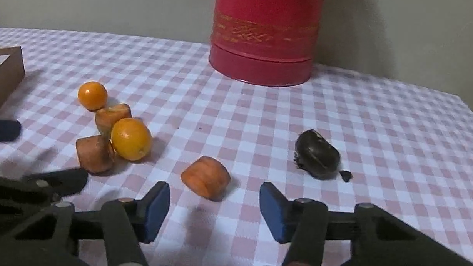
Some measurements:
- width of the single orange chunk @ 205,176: 1.3 inches.
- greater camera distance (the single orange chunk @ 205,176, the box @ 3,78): The box.
